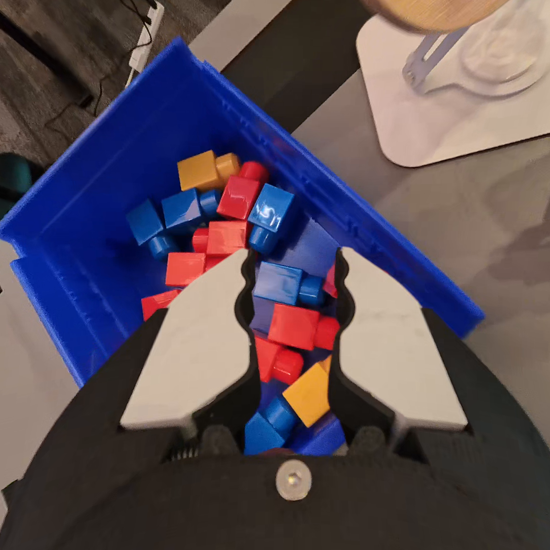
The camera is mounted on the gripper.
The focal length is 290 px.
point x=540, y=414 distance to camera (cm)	20.5
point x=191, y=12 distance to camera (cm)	134.0
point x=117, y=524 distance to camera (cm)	4.6
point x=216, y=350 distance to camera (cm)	7.9
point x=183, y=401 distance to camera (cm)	6.7
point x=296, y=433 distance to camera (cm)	24.5
